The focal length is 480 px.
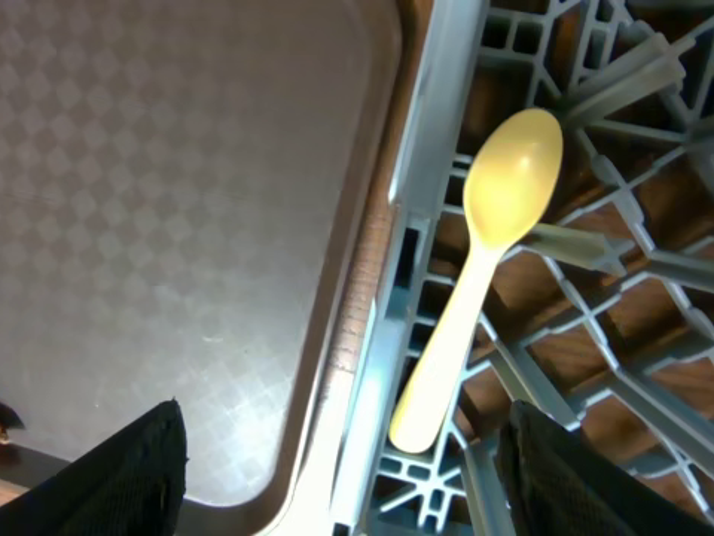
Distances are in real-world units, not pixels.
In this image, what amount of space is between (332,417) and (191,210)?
0.125 metres

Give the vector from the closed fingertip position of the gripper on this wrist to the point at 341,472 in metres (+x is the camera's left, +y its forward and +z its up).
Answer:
(0.001, 0.048, -0.026)

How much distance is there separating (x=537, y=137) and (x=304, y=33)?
11.8cm

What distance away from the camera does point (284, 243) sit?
234mm

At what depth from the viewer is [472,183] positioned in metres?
0.191

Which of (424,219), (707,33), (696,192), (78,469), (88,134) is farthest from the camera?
(88,134)

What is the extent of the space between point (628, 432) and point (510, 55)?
0.178 meters

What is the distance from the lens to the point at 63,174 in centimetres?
24.1

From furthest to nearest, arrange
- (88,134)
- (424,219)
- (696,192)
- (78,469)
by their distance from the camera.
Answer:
(88,134) → (696,192) → (424,219) → (78,469)

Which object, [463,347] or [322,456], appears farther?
[322,456]

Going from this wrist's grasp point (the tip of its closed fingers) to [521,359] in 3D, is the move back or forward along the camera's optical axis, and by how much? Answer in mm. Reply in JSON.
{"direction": "forward", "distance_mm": 101}

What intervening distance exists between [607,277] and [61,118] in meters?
0.274

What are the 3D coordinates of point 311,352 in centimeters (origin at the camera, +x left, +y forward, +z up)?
(2.3, 23.9, -4.2)

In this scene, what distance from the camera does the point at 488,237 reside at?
193mm

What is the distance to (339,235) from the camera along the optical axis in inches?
9.10

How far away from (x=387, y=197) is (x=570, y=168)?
0.263 feet

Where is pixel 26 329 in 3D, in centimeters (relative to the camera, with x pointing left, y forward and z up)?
(18.1, 25.5, -3.4)

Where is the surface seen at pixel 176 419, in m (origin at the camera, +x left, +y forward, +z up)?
(0.035, 0.093, -0.029)

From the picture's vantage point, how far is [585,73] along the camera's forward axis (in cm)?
19.8

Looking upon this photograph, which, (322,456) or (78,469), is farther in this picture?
(322,456)

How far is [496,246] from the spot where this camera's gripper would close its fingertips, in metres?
0.123

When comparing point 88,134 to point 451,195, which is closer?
point 451,195

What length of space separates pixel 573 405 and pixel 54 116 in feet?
0.938

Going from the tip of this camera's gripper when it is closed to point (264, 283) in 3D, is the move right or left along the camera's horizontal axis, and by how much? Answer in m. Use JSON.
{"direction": "left", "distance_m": 0.042}

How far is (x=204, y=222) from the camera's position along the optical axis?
0.237m

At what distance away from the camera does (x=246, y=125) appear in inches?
9.03

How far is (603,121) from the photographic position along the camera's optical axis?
200 mm
